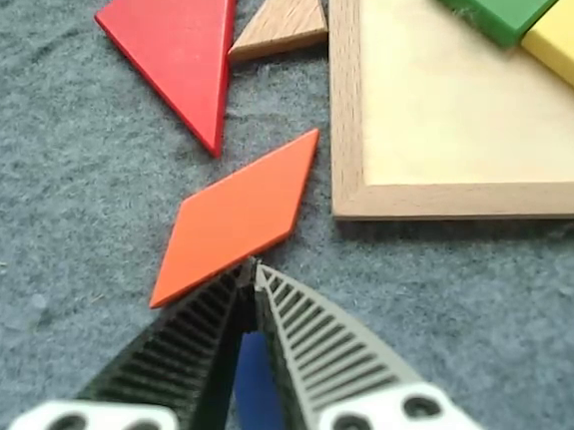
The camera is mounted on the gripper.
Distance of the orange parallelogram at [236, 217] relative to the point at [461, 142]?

Around 75 millimetres

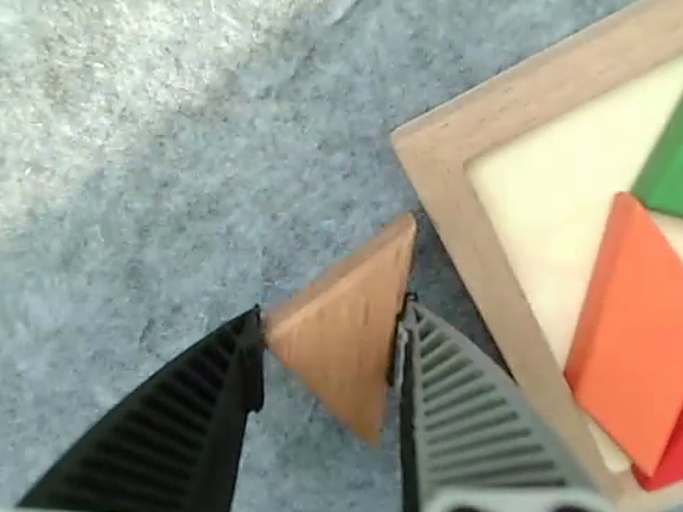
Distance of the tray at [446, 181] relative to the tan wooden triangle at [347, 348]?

Around 38 millimetres

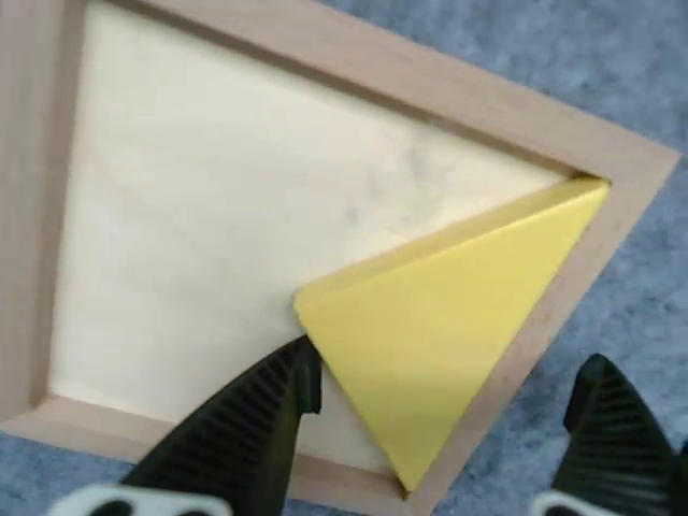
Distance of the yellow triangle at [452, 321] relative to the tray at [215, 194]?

Around 58 millimetres

